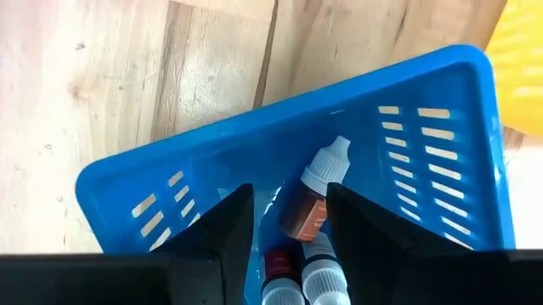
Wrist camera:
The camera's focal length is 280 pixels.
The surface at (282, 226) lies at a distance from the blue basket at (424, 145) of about 67 mm.
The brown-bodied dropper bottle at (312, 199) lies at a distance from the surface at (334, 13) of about 80 mm.
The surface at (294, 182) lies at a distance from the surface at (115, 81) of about 93 mm.
